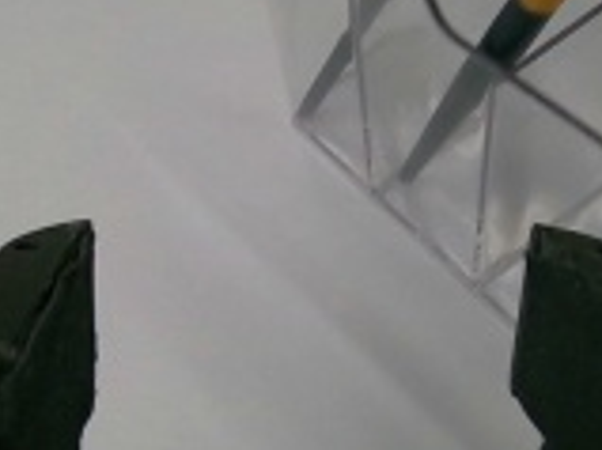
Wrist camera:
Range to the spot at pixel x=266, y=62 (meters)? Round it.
The depth is 0.28 m.
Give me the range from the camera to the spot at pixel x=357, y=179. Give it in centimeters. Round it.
25 cm or so.
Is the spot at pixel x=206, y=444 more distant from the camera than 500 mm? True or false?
False.
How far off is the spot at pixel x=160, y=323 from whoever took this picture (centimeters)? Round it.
It's roughly 23 cm from the lens.
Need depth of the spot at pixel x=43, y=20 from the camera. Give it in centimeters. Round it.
31 cm from the camera.
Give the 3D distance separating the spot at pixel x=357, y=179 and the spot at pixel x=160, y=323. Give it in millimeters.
My estimate is 73 mm.
